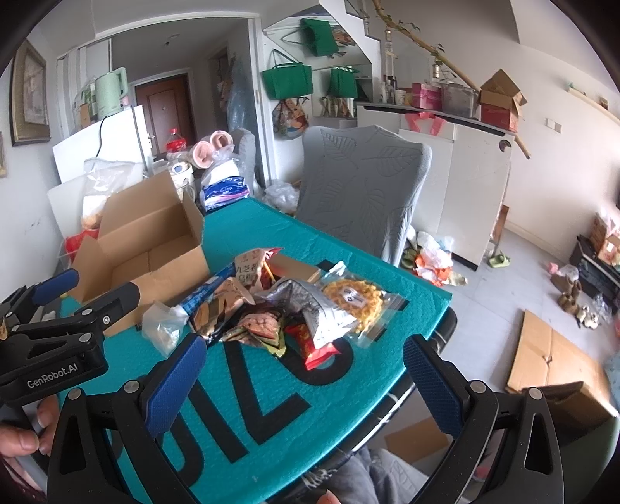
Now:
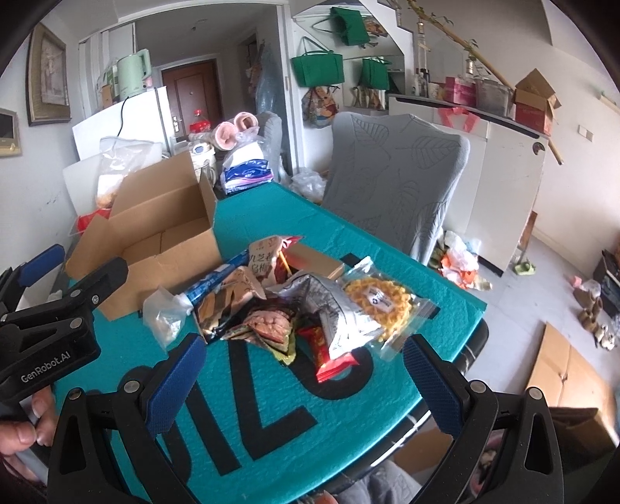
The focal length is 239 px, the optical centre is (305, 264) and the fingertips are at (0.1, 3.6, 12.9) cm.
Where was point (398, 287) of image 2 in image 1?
[369, 285]
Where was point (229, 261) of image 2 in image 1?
[217, 274]
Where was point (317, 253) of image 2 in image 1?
[296, 261]
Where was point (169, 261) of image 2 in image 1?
[163, 277]
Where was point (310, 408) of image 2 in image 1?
[303, 394]
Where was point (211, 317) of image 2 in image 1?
[207, 324]
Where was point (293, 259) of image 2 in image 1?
[275, 268]
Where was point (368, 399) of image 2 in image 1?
[351, 382]
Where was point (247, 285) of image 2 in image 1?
[237, 293]
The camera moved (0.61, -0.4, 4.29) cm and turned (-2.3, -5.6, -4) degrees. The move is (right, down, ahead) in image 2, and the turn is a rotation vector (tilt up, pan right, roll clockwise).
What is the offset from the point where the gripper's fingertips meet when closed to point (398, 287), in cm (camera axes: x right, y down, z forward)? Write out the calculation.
Same point in image 1: (369, 285)
Lens distortion: small
Corrected for the turn = (369, 285) rotated by (2.3, 5.6, 4) degrees = (393, 281)
Parallax in y = 281 − 287 = -6 px, too small to triangulate
Depth by eye ≈ 27.9 cm
Right of the camera ≈ 11.5 cm
Down from the camera ≈ 2.8 cm
From the fingertips = (right, down, depth) − fingertips = (11.5, 2.8, 27.9) − (0.1, 3.6, 12.9) = (11.4, -0.8, 15.0) cm
Between the fingers? no
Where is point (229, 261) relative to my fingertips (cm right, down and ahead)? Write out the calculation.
Same point in image 1: (217, 274)
Lens distortion: too large to triangulate
Depth by eye ≈ 34.7 cm
Right of the camera ≈ -11.4 cm
Down from the camera ≈ -0.4 cm
From the fingertips = (right, down, depth) − fingertips = (-11.4, -0.4, 34.7) − (0.1, 3.6, 12.9) = (-11.5, -4.0, 21.8) cm
Between the fingers? no
